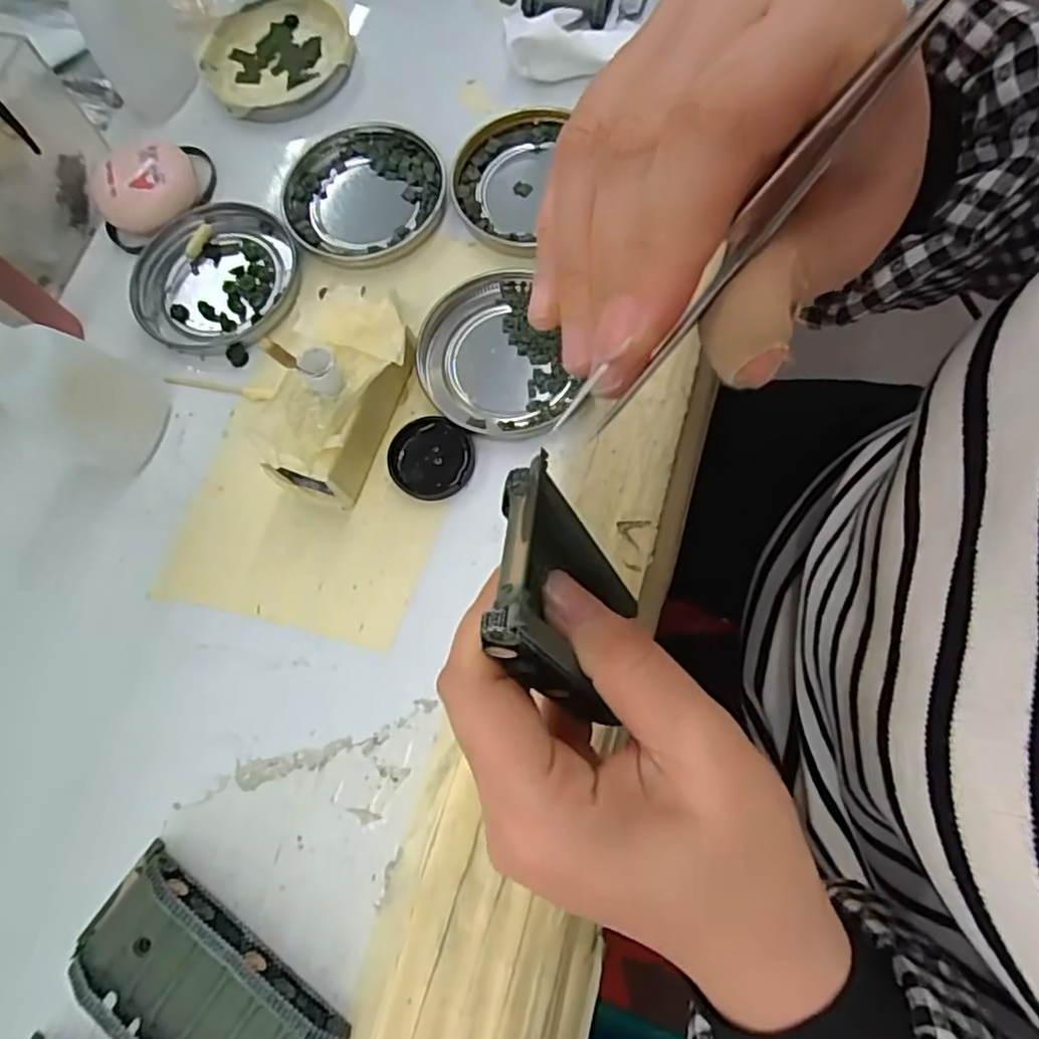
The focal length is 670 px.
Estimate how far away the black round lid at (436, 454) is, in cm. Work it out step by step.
Endpoints: (386, 459), (475, 459)
True span ≈ 3.7 cm
Span in pixels = 475 - 386 = 89 px
Distance = focal length * true span / span in pixels = 670 * 3.7 / 89 = 27.9 cm
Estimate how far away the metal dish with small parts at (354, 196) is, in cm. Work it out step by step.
Endpoints: (281, 193), (446, 193)
True span ≈ 8.1 cm
Span in pixels = 446 - 281 = 165 px
Distance = focal length * true span / span in pixels = 670 * 8.1 / 165 = 32.9 cm
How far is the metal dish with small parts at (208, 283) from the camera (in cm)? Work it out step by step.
Endpoints: (130, 278), (300, 278)
True span ≈ 8.2 cm
Span in pixels = 300 - 130 = 170 px
Distance = focal length * true span / span in pixels = 670 * 8.2 / 170 = 32.3 cm
